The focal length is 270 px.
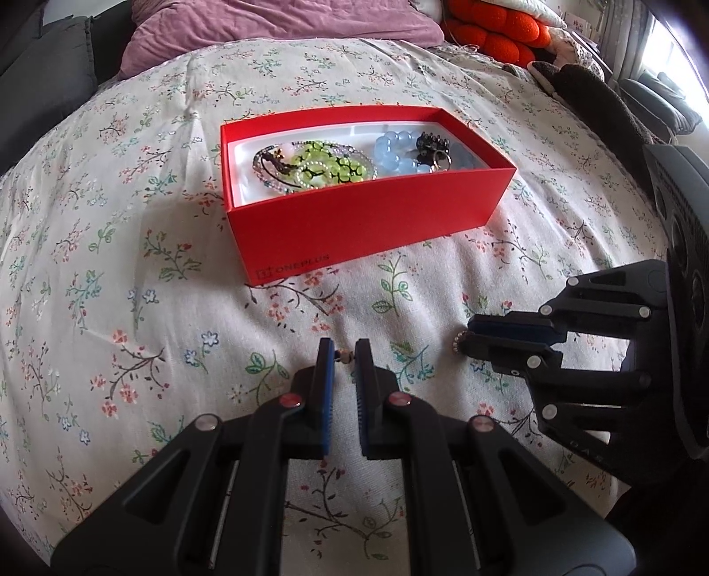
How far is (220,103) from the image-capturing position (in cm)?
24.9

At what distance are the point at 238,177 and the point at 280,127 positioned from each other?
0.056 m

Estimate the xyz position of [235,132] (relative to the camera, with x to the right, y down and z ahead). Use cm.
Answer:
(-7.0, -9.6, 15.1)

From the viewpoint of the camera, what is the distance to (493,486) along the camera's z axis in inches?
1.66

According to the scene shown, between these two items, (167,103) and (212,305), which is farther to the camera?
(167,103)

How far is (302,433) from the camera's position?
7.0cm

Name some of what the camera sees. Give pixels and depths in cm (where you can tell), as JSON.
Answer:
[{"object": "floral bedspread", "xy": [132, 310], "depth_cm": 12.6}, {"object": "ring", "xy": [457, 342]}, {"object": "blue bead bracelet", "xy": [396, 153]}, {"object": "red box", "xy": [367, 221], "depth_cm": 13.9}, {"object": "orange knitted cushion", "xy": [492, 25]}, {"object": "purple pillow", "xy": [283, 26]}]

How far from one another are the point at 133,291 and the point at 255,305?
0.082 metres

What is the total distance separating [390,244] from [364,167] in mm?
49

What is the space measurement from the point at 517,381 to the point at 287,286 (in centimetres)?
14.7

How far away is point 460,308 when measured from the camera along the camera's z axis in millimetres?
154

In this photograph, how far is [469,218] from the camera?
0.174m

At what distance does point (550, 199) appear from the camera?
0.224m

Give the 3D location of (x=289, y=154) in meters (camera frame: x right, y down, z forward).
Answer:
(-0.032, -0.075, 0.151)

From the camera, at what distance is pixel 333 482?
96 millimetres

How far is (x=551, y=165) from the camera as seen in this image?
26.3cm

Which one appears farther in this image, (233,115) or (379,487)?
(233,115)
